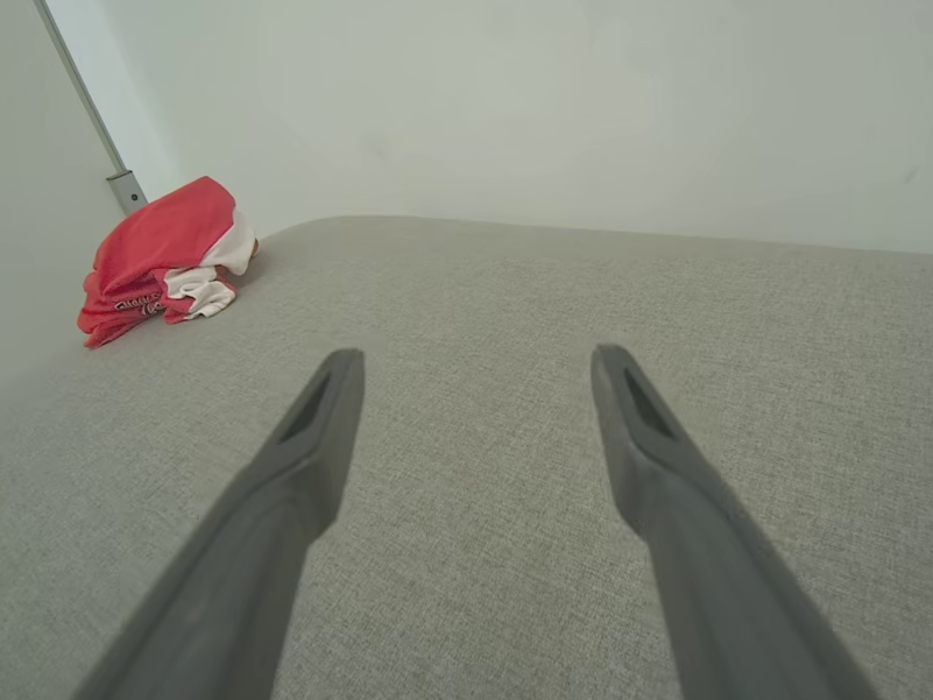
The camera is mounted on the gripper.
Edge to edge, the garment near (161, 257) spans 15.1 centimeters.
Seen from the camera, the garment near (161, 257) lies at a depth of 43.3 centimeters.
